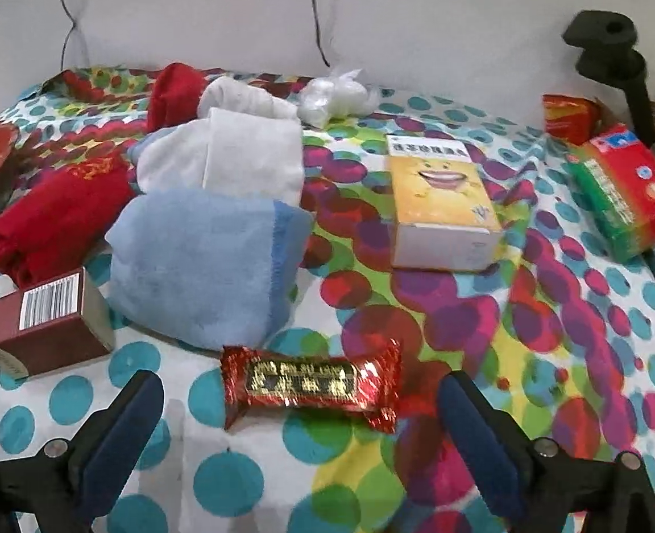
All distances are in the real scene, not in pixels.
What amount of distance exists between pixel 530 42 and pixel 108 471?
0.431m

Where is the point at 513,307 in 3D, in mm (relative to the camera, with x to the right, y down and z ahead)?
(93, 20, 158)

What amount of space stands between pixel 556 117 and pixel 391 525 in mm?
402

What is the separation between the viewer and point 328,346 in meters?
0.140

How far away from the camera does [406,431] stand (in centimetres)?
10.8

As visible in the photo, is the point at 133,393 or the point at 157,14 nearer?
the point at 133,393

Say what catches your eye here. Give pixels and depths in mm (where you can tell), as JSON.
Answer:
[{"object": "crumpled plastic wrap", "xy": [335, 98], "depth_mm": 257}, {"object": "red foil snack bar", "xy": [311, 387], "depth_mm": 109}, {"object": "black stand", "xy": [609, 54]}, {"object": "yellow box", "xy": [442, 202], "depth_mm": 159}, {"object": "red-and-green box", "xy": [626, 189]}]

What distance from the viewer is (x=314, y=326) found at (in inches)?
5.75

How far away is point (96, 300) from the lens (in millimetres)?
128

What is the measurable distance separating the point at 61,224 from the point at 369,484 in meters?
0.174

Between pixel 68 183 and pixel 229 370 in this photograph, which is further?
pixel 68 183

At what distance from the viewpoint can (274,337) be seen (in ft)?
0.463

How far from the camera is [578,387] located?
12.6 centimetres

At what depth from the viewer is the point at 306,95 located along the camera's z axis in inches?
10.19

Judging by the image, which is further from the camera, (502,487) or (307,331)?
(307,331)

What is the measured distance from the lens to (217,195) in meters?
0.139

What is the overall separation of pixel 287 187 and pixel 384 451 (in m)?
0.120

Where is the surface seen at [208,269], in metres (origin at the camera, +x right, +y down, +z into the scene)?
(-0.044, 0.001, 0.125)
